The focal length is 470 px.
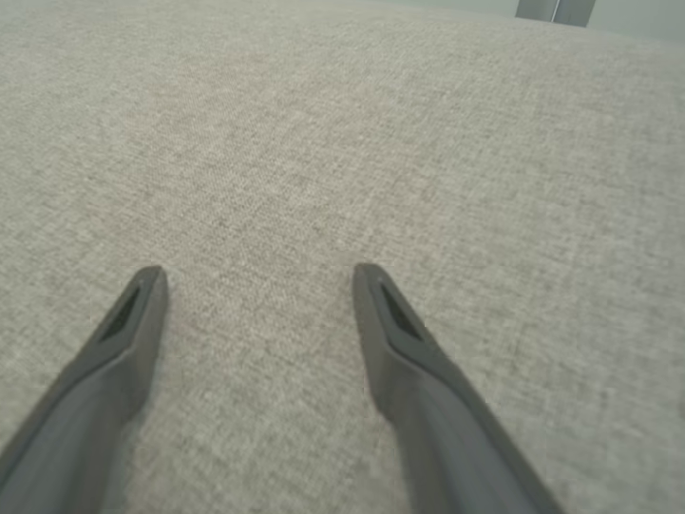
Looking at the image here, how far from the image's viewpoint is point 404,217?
12.2cm

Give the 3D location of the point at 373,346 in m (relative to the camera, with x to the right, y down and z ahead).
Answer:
(0.005, 0.016, 0.089)

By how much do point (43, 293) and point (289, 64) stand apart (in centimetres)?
13.1

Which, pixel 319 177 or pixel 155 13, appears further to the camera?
pixel 155 13

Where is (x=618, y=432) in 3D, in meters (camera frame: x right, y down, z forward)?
(0.044, 0.029, 0.087)

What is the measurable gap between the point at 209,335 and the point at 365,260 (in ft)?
0.13

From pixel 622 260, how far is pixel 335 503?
0.271ft

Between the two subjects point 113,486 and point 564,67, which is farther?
point 564,67

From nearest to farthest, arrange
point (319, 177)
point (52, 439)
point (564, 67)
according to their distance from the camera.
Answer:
point (52, 439)
point (319, 177)
point (564, 67)

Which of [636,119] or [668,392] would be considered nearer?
[668,392]

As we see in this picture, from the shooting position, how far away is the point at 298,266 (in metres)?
0.11

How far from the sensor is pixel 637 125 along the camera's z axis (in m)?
0.16

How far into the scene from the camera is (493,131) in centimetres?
15.3

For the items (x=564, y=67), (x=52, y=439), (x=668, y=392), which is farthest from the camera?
(x=564, y=67)

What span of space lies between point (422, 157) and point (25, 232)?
113 mm

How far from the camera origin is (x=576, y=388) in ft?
0.30

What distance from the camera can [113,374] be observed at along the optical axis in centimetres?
7.3

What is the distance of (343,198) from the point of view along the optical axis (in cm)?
12.6

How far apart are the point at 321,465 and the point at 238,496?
0.56 inches

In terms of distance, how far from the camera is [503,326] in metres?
0.10

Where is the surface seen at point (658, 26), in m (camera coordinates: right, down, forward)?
(0.307, -0.228, 0.512)

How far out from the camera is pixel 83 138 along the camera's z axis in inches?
5.58
